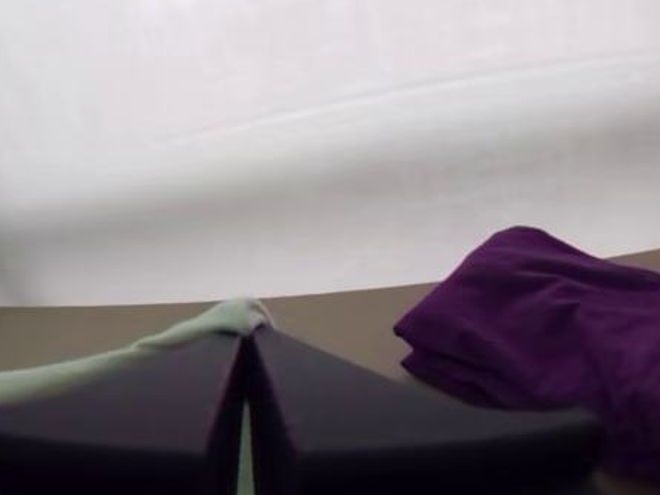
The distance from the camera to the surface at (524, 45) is 51.1 cm.
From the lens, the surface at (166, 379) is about 6.4 cm away.
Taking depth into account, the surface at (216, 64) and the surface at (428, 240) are 34.6 cm apart.
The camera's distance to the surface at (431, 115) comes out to 56.9 cm.
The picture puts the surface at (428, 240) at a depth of 65.4 cm.
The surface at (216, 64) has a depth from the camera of 56.2 cm.
